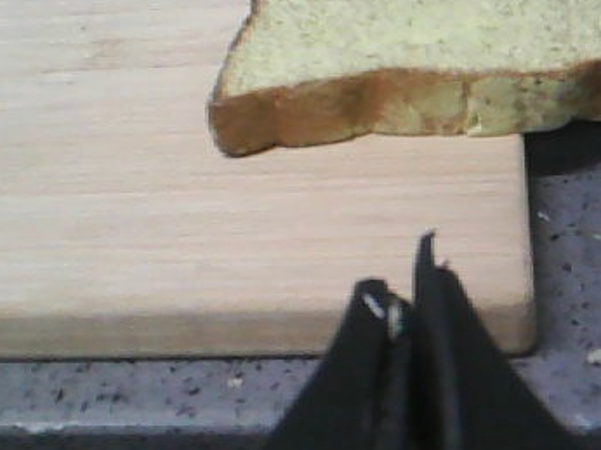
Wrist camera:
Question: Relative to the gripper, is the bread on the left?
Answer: no

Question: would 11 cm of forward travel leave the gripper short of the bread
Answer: yes

